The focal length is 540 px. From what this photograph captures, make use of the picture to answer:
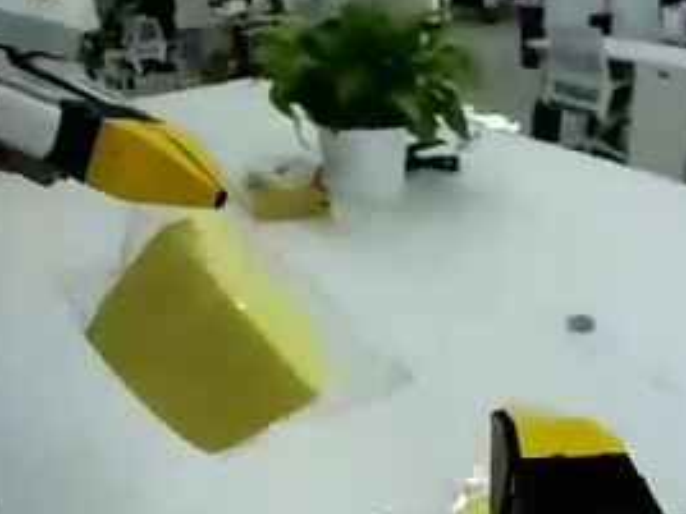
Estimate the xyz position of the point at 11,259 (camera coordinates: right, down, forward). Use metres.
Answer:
(-0.495, 0.016, 0.710)

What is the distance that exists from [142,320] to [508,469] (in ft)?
0.52

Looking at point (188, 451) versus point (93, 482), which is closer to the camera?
point (93, 482)

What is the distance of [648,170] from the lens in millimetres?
2848

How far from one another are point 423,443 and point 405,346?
0.14 metres

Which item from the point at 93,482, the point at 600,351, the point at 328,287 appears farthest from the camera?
the point at 328,287

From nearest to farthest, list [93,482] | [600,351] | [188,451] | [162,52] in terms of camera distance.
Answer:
[93,482] < [188,451] < [600,351] < [162,52]

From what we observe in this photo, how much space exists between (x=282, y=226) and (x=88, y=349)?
37.0 centimetres

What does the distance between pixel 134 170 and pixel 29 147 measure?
0.146ft

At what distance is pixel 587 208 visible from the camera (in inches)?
33.93

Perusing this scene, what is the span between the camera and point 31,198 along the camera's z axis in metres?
0.94

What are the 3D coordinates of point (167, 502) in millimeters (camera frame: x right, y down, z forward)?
(-125, 195, 375)

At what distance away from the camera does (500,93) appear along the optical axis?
4896mm

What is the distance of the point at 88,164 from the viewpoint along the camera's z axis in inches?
7.17

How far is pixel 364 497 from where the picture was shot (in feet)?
1.29

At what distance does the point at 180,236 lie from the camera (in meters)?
0.20

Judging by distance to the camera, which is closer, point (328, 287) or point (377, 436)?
point (377, 436)

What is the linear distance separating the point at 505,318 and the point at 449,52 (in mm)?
441

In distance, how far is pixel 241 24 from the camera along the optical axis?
512.8 centimetres

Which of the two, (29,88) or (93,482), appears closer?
(29,88)

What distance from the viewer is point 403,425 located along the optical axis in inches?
18.18

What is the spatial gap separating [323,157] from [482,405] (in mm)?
511

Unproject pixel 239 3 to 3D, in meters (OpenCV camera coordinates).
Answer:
(-1.028, -2.664, 5.183)
